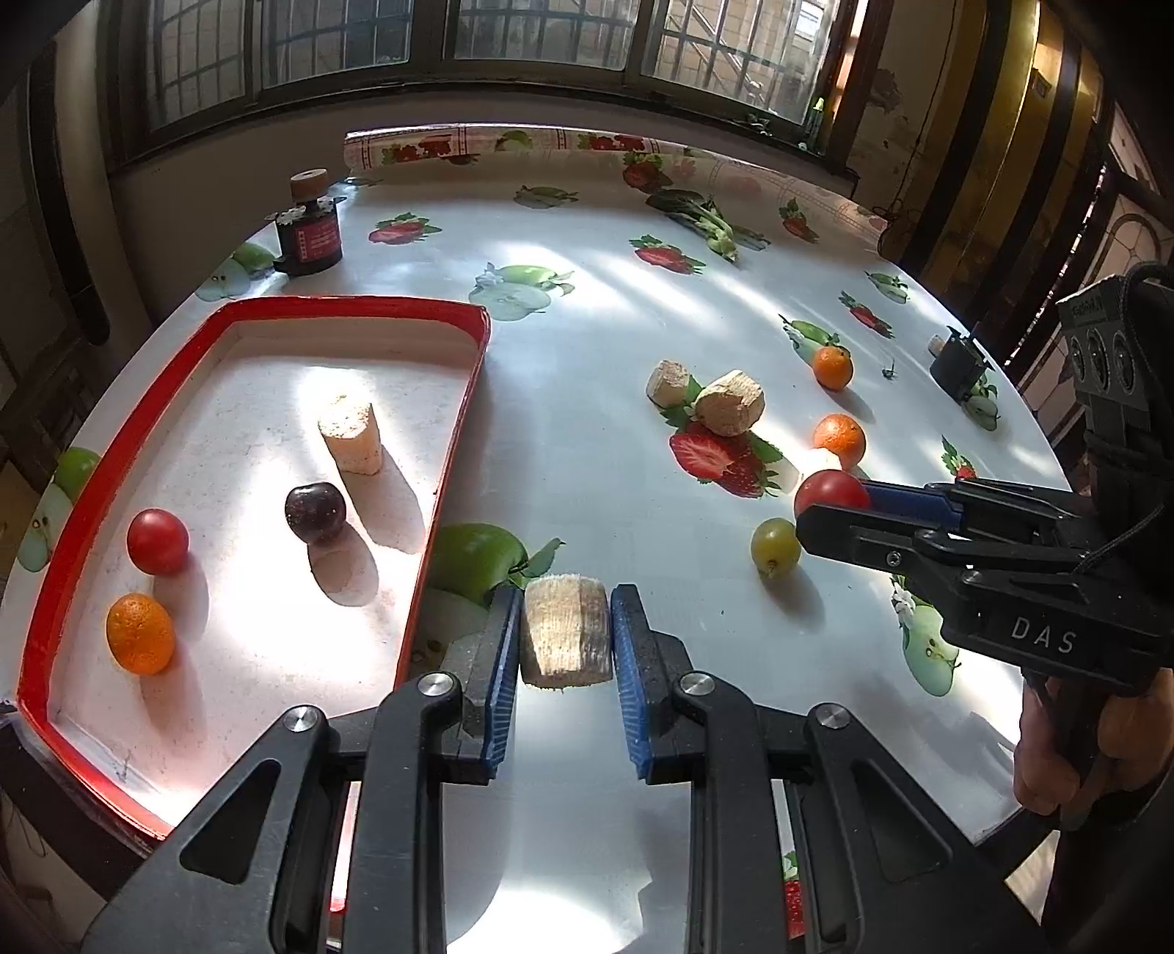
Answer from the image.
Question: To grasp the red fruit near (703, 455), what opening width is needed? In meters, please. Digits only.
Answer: 0.035

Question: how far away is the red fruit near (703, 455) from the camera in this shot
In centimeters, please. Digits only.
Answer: 24.8

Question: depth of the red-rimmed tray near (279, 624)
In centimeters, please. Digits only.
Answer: 15.4

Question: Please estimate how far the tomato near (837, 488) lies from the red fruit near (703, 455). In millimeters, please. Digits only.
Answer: 108

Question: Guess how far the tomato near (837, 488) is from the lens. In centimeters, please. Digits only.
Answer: 14.3

